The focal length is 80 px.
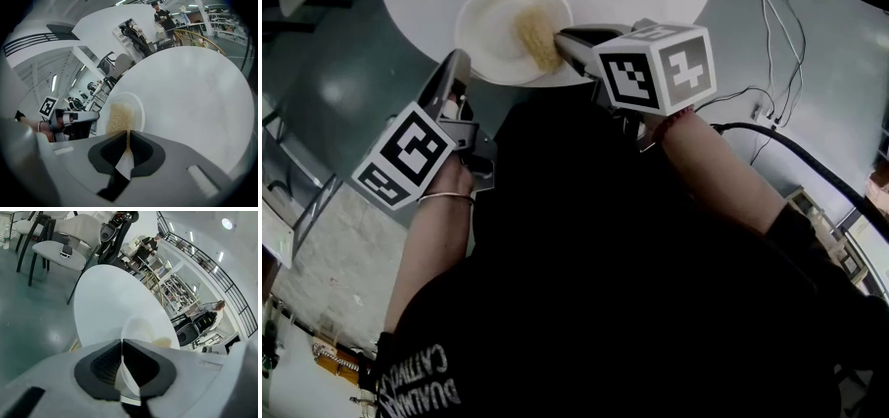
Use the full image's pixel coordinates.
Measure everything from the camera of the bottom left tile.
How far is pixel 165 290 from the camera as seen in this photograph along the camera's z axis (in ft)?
15.29

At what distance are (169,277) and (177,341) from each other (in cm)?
515.5

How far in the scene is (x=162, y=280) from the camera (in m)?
4.63

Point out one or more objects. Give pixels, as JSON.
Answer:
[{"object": "plate", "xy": [141, 328]}]

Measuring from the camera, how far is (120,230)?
2.086 feet

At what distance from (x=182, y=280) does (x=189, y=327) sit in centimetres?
409.6

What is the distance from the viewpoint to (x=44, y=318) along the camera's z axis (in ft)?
1.67

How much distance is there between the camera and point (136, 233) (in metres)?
2.27

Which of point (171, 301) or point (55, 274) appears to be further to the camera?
point (171, 301)

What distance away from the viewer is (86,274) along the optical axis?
0.17 m

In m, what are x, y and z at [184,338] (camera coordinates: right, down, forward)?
(1.043, 0.470, 1.417)

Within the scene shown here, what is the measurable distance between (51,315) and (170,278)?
5572mm

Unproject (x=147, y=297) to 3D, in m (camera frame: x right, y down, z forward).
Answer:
(0.102, -0.088, 0.438)

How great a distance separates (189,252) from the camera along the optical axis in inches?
138.97

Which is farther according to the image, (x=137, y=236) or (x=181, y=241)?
(x=181, y=241)

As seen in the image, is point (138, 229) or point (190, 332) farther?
point (138, 229)

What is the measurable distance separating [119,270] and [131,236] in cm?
345.2

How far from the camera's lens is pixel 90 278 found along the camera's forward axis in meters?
0.18
